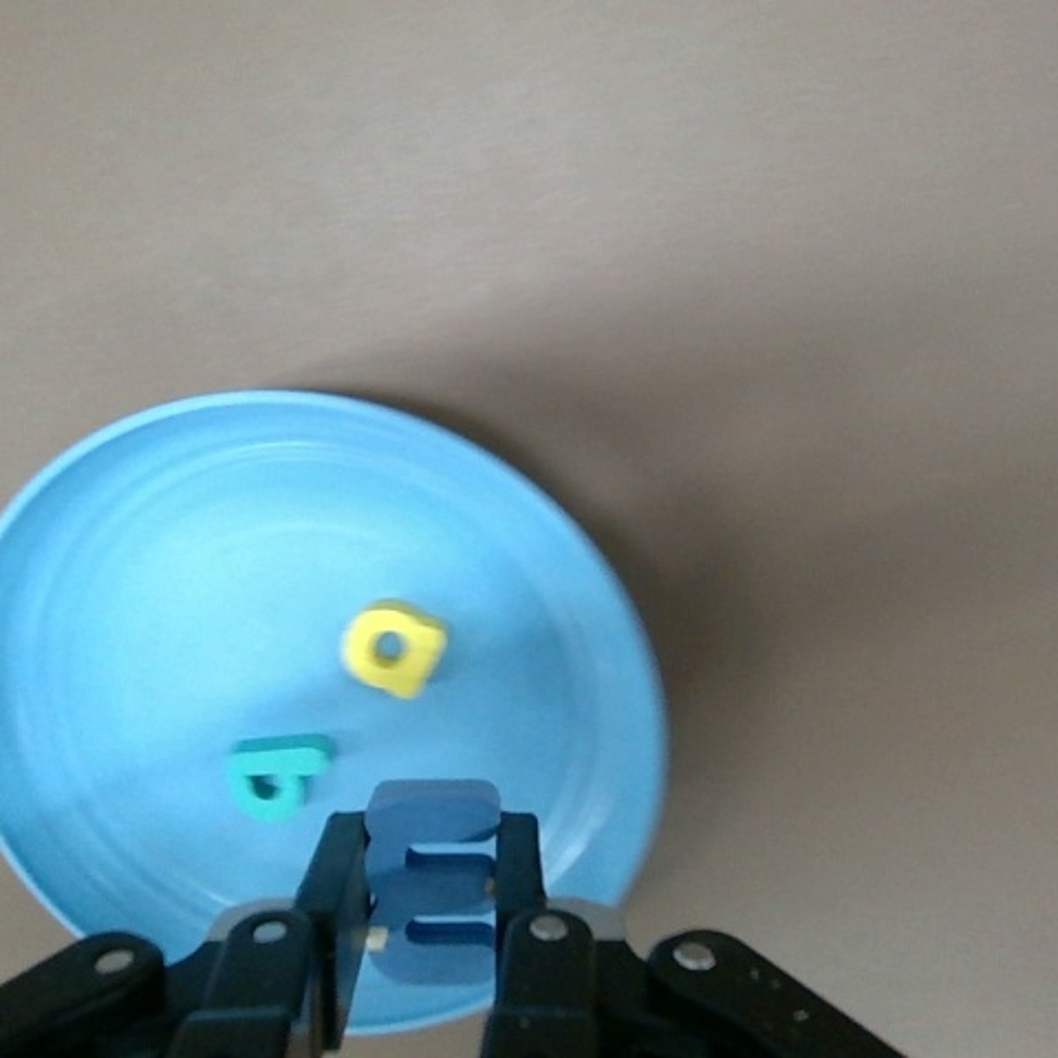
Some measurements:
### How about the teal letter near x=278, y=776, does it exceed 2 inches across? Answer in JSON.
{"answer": false}

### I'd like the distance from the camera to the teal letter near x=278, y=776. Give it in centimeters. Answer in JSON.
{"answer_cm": 25.3}

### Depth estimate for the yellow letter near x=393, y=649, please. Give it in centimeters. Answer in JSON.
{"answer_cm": 24.2}

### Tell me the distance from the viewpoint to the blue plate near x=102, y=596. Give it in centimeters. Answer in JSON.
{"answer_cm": 24.2}

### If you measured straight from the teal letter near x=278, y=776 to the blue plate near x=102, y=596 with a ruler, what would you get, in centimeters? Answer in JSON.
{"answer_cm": 7.3}

